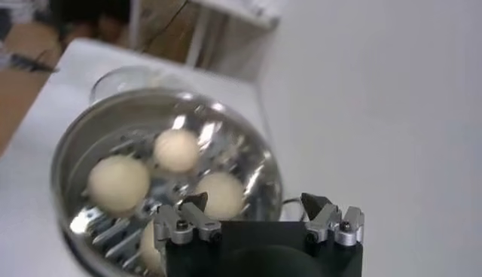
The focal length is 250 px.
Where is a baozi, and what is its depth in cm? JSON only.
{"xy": [119, 183], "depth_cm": 31.8}
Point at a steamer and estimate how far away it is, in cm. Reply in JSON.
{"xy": [72, 155], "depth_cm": 32.1}
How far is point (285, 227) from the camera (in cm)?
16.3
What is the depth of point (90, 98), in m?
0.627
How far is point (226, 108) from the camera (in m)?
0.457
